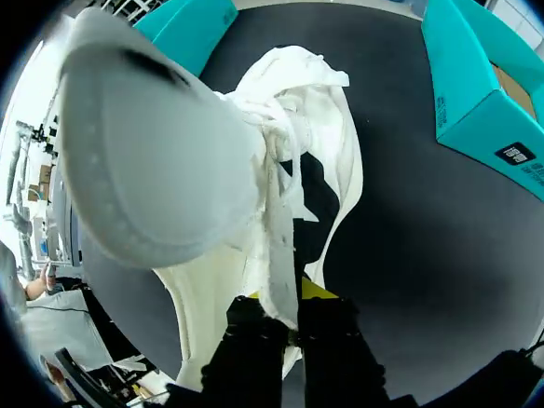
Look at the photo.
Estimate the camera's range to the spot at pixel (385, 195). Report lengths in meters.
approx. 0.205 m

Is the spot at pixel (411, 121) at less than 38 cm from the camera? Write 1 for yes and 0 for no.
1

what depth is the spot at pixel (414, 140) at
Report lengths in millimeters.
approx. 194 mm

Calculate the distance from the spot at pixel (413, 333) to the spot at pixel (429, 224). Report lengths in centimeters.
approx. 16.0 cm

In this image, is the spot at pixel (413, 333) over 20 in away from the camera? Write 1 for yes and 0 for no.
0

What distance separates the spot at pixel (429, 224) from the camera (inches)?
approx. 7.2 in

